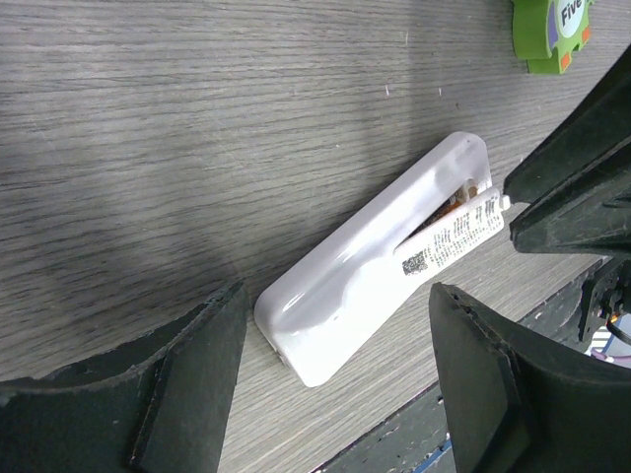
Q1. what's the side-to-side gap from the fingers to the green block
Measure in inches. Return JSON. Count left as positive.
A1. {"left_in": -4.0}

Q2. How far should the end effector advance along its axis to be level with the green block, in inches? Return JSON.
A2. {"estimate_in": 5.2}

